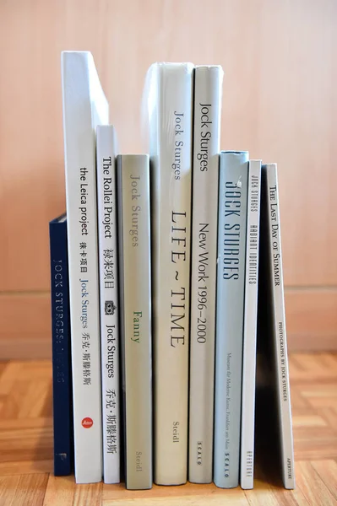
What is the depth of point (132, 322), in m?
0.463
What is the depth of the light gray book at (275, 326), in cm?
46.9
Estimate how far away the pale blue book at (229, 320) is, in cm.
46.4
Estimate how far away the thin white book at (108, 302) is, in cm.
46.7
